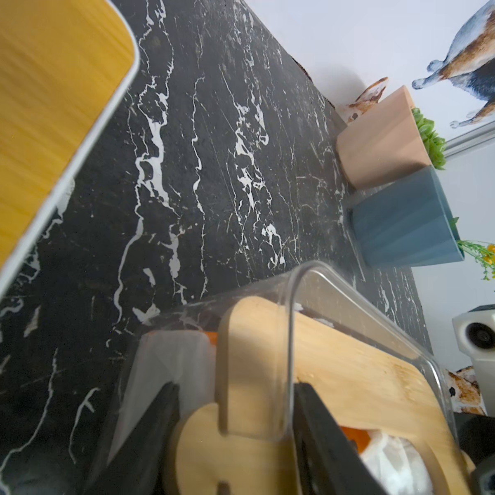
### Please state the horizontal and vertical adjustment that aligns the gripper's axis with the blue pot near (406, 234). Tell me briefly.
Move 23.0 cm right and 7.6 cm down.

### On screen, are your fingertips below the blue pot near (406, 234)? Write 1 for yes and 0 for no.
1.

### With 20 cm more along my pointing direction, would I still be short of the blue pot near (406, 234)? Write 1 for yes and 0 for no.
1

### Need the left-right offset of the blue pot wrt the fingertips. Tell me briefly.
Best guess: 23.0 cm right.

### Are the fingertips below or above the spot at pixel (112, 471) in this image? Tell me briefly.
The fingertips appear above the spot at pixel (112, 471) in the image.

